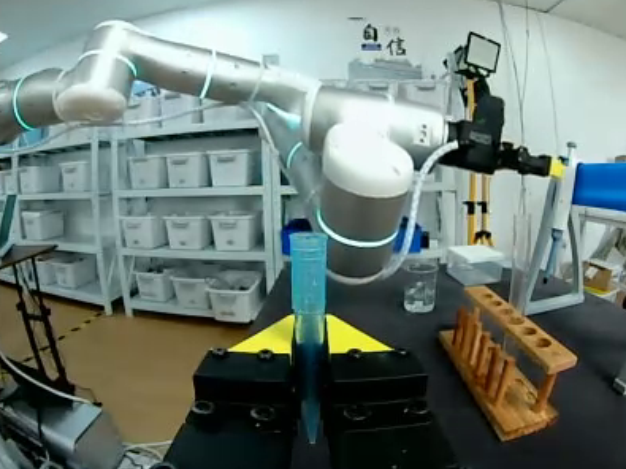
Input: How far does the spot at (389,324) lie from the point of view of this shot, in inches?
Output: 21.9in
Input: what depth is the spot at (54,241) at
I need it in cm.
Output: 231.4cm
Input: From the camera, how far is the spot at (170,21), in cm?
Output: 237.1cm
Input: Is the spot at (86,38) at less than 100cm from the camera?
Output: no
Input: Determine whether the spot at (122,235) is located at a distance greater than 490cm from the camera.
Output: no
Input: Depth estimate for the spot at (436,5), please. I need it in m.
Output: 2.219m
